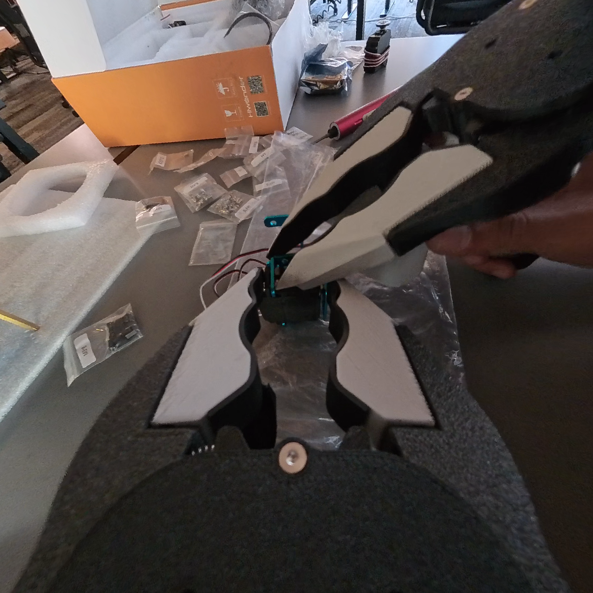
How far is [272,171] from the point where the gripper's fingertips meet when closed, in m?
0.19

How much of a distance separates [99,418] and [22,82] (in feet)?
18.72

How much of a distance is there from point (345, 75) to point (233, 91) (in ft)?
0.59

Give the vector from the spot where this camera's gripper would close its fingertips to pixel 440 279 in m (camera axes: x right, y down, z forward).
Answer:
(0.111, 0.001, 0.039)

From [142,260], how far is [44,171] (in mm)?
235

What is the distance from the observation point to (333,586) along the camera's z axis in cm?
3.7

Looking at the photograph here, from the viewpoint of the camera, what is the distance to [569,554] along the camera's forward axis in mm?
112

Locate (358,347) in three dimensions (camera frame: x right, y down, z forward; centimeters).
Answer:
(2.1, 1.7, 8.3)

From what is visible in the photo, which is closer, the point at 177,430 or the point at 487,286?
the point at 177,430

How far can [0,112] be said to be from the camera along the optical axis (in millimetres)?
2856

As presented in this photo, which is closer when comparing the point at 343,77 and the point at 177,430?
the point at 177,430

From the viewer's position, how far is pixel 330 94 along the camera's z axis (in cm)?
37.6

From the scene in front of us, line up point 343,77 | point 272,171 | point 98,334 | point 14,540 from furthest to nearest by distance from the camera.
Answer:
point 343,77 → point 272,171 → point 98,334 → point 14,540

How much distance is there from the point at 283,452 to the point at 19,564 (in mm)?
204

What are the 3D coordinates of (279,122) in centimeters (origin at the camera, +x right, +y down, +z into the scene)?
(-2.1, -22.4, 32.0)

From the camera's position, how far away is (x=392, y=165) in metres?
0.12

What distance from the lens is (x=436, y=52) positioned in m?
0.40

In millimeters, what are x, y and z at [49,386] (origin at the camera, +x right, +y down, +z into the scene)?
(-187, 68, 189)

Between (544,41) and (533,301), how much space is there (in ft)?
0.50

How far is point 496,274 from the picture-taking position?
16.8 cm

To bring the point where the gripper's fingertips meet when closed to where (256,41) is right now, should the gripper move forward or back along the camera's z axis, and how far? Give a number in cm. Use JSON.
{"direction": "forward", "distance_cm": 20.6}

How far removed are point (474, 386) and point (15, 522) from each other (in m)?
0.28

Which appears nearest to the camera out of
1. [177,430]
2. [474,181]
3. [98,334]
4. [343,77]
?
[177,430]

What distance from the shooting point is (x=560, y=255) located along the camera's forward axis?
12.6 cm

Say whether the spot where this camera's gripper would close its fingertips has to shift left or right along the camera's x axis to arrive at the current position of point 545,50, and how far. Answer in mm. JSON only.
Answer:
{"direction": "right", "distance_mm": 82}

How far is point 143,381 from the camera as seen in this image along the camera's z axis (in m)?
0.07

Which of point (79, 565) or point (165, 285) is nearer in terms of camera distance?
point (79, 565)
